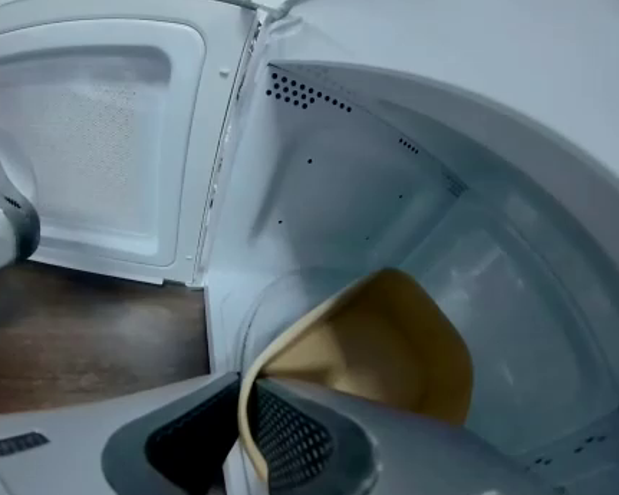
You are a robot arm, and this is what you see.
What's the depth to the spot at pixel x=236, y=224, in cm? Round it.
17cm
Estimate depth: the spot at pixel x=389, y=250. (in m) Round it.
0.30m
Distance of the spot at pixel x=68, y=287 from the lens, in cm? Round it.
13cm
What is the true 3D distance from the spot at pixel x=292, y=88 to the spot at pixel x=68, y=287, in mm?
269mm
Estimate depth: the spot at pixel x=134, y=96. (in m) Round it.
0.10m
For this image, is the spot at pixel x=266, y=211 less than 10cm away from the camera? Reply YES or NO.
NO
